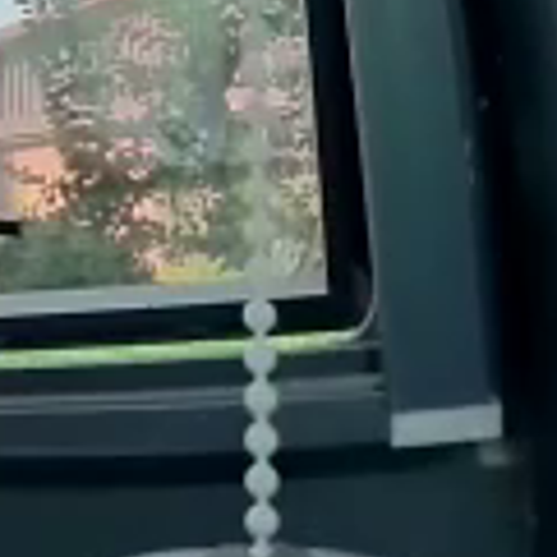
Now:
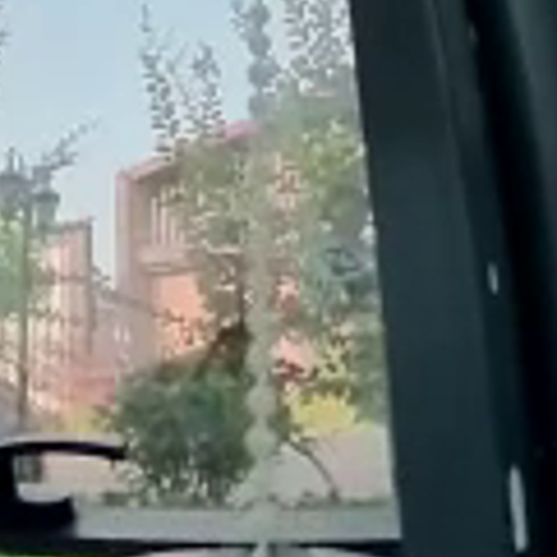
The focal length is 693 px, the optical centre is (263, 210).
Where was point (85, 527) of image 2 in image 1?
out of view
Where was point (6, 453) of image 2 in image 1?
out of view
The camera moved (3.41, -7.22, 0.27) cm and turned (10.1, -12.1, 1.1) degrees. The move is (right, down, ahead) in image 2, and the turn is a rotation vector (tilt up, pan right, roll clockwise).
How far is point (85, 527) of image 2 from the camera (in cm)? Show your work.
In image 1: out of view, so can't triangulate
Depth by eye ≈ 46.1 cm
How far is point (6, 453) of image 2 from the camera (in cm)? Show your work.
In image 1: out of view, so can't triangulate
Depth by eye ≈ 48.7 cm
